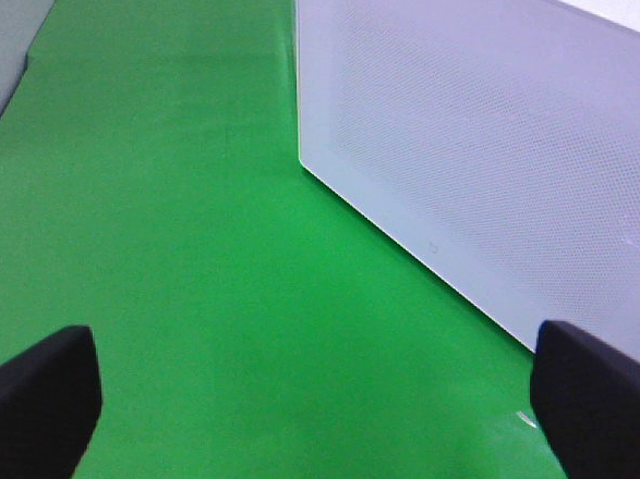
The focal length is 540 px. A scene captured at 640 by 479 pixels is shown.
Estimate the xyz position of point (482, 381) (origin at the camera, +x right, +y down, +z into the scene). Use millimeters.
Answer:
(121, 106, 408)

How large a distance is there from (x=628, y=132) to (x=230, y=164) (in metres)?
0.40

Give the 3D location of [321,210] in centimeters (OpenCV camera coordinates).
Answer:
(0.1, -2.9, 53.2)

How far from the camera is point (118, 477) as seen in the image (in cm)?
36.4

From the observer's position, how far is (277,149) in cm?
59.7

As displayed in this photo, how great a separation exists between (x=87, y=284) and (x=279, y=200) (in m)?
0.19

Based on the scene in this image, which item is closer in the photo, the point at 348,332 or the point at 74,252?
the point at 348,332

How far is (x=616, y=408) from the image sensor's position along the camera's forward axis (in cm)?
9.4

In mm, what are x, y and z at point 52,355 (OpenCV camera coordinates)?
(-50, 21, 101)

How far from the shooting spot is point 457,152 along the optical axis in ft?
1.25

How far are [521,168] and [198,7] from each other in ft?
2.20

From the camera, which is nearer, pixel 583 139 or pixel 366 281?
pixel 583 139

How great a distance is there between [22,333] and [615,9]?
0.46m

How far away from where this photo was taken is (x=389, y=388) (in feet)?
1.33

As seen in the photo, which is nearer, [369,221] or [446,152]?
[446,152]

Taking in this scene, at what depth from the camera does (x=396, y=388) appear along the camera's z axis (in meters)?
0.41

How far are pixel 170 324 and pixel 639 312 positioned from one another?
335 millimetres

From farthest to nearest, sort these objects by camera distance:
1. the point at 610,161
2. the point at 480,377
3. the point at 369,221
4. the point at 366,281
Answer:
1. the point at 369,221
2. the point at 366,281
3. the point at 480,377
4. the point at 610,161

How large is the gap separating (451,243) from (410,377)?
0.360 feet

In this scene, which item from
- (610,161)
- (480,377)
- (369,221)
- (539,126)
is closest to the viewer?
(610,161)

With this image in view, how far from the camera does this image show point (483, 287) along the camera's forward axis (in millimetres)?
429

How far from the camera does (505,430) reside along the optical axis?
382mm

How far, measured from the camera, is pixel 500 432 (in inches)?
15.01
